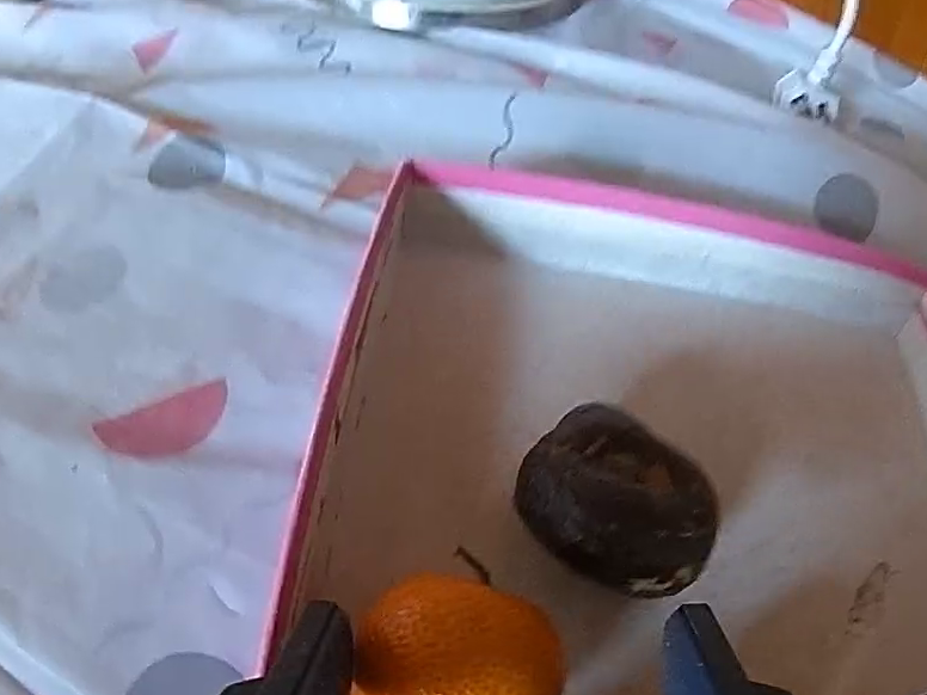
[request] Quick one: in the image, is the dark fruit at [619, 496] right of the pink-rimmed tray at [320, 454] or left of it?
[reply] right
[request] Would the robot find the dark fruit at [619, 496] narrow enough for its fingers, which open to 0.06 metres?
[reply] yes
